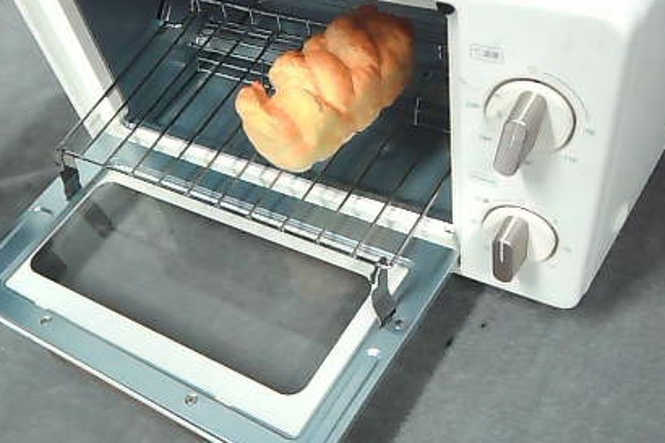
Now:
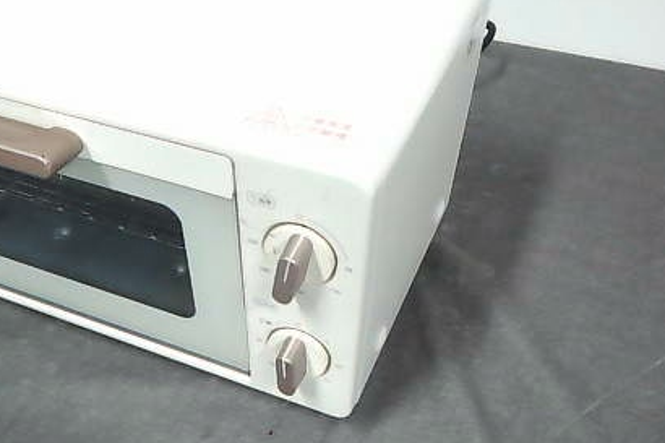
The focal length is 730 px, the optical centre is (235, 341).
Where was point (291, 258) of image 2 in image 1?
[519, 120]
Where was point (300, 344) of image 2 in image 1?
[523, 225]
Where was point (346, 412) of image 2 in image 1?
[572, 303]
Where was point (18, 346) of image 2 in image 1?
[219, 236]
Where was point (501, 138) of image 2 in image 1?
out of view
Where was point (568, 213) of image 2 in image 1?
out of view
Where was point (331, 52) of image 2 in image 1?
out of view
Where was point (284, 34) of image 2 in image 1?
out of view
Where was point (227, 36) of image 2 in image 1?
out of view
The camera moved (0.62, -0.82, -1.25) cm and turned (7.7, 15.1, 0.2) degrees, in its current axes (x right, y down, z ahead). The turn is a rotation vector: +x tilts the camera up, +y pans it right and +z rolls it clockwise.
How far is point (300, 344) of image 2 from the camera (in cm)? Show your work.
In image 1: (523, 225)
Lens distortion: small
Without the rotation = (523, 225) rotated by (-7.7, -15.1, -0.2) degrees = (315, 328)
Parallax in y = 328 - 344 = -16 px
Pixels from centre = 328 - 341 = -13 px
Depth = (focal length × move down - pixels from centre × move ahead) / parallax = (730 × (-0.82) - (-13) × (-1.25)) / (-16) = (-598.6 - 16.25) / (-16) = -614.85 / (-16) = 38.4 cm
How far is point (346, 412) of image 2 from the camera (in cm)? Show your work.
In image 1: (572, 303)
Lens distortion: small
Without the rotation = (572, 303) rotated by (-7.7, -15.1, -0.2) degrees = (360, 400)
Parallax in x = 360 - 346 = 14 px
Pixels from centre = 360 - 235 = 125 px
Depth = (focal length × move right - pixels from centre × move ahead) / parallax = (730 × 0.62 - 125 × (-1.25)) / 14 = (452.6 - (-156.25)) / 14 = 608.85 / 14 = 43.5 cm
